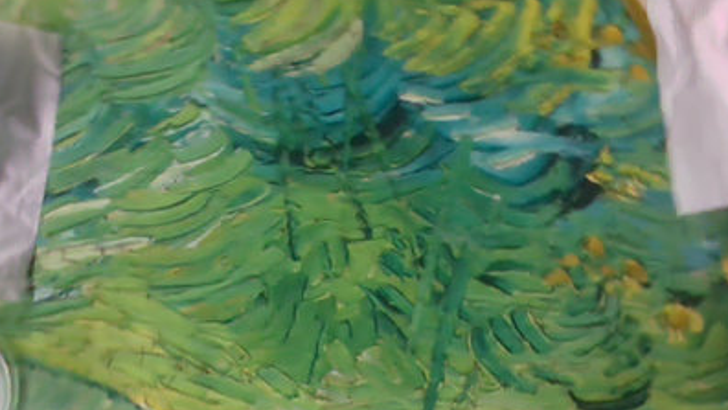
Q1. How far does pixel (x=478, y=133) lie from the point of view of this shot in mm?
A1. 434 millimeters

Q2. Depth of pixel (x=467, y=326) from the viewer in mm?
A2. 434 millimeters

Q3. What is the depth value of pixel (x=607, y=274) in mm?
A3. 439 millimeters

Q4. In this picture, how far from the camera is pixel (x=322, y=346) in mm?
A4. 429 millimeters

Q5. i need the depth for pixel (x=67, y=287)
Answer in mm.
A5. 419 millimeters

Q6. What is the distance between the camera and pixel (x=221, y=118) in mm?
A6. 424 millimeters

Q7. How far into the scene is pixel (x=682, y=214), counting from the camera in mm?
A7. 442 millimeters

